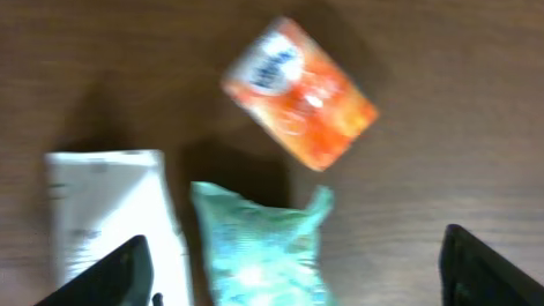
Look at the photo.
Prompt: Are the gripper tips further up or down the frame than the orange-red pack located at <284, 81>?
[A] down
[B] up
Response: A

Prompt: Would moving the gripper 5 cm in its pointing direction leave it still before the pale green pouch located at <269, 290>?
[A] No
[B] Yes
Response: B

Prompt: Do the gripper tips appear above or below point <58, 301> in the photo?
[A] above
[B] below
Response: A

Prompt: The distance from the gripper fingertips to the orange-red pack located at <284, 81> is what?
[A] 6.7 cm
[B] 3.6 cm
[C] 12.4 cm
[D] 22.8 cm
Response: C

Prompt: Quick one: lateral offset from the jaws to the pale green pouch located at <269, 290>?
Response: Left by 0.9 cm

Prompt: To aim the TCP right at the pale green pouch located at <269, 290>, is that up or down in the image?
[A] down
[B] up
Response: A

